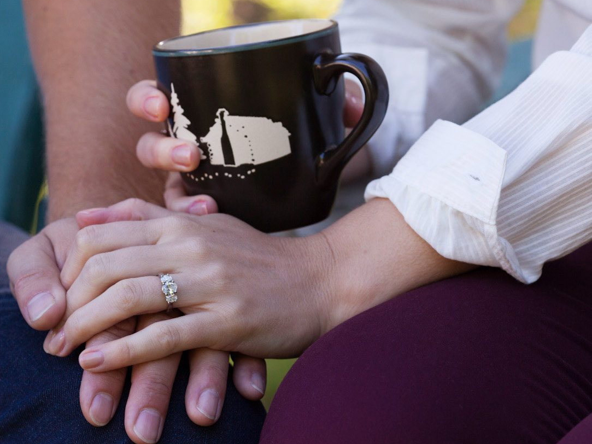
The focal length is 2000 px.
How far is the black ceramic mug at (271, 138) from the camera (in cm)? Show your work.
Opposite edges: (157, 84), (387, 84)
Actual size: about 10.7 cm
Size in pixels = 387 - 157 = 230 px
Depth = focal length * actual size / size in pixels = 2000 * 10.7 / 230 = 93.0 cm
